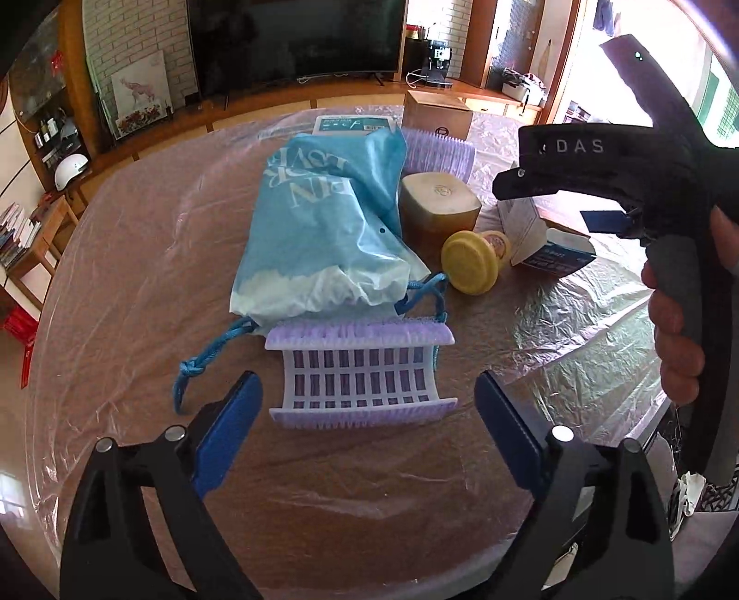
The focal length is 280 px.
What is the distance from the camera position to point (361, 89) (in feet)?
4.234

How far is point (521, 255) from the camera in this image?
0.520ft

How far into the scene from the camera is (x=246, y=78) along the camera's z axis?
1.142m

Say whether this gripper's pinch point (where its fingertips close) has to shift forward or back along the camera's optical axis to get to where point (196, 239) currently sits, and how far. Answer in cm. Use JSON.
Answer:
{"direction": "forward", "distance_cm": 4.1}

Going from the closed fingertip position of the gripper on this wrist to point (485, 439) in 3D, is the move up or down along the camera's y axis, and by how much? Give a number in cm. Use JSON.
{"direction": "down", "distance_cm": 3.0}

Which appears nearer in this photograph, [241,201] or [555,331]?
[555,331]

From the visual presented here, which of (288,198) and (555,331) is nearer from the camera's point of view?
(288,198)

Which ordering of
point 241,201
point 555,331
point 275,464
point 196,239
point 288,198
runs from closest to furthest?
point 275,464, point 288,198, point 555,331, point 196,239, point 241,201

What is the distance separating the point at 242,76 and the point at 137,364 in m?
1.762

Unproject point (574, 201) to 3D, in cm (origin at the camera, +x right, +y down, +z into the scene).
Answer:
(23.4, -11.4, 24.1)

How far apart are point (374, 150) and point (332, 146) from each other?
0.023m

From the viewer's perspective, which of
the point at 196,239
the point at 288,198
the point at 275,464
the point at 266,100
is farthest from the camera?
the point at 266,100

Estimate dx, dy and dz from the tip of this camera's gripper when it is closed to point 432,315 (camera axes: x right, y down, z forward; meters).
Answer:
(0.035, -0.028, 0.019)

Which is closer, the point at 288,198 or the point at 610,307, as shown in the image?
the point at 288,198

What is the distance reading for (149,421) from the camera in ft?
0.339

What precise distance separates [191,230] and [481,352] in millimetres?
209

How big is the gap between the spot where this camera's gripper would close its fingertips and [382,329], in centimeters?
3.4

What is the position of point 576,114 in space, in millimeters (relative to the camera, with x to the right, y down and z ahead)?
(2446, -2187, 2057)

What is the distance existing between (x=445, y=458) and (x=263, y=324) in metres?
0.099

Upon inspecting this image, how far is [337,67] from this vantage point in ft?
4.199

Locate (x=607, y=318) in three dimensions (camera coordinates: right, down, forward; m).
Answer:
(0.180, 0.012, 0.155)

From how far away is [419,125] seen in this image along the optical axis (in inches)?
8.86

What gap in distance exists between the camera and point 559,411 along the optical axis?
0.394 feet

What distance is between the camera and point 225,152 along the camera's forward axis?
0.805ft

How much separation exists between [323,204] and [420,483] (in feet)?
0.429

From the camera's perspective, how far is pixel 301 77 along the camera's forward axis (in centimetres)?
127.4
